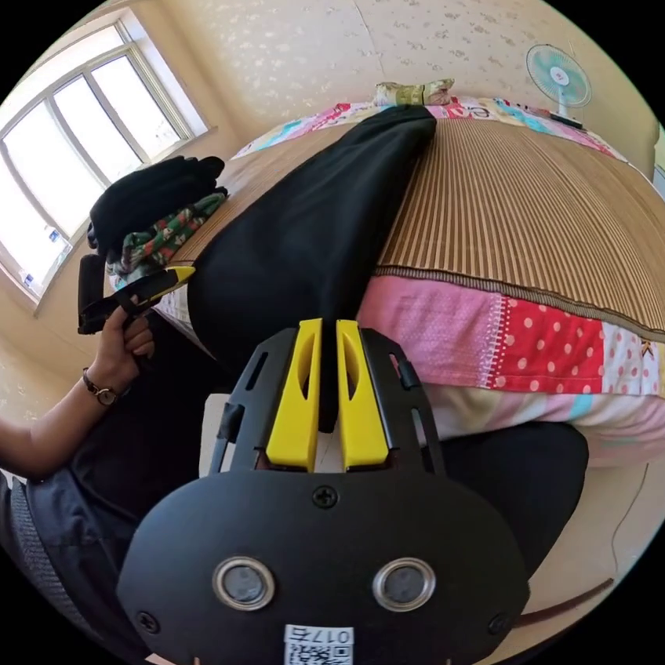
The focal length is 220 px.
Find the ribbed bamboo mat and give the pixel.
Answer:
(528, 201)

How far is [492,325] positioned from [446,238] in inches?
4.84

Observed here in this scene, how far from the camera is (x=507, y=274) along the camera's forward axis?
18.3 centimetres

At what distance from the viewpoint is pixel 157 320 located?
0.434 meters

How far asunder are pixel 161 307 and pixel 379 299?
19.56 inches

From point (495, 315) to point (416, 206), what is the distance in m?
0.209

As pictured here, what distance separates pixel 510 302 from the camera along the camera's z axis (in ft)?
0.556

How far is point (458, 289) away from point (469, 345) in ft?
0.180

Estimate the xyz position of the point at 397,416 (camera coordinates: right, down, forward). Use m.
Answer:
(0.022, 0.029, 0.071)

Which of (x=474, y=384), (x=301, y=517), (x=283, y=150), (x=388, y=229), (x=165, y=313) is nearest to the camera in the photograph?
(x=301, y=517)

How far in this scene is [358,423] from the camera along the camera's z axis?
0.228ft

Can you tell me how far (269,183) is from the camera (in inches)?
21.50

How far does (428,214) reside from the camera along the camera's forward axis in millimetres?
268

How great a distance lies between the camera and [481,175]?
29.8 centimetres

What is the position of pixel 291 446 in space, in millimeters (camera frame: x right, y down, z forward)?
(-12, 35, 62)

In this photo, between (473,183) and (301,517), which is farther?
(473,183)

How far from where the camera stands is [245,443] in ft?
0.199

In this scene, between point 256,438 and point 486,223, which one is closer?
point 256,438
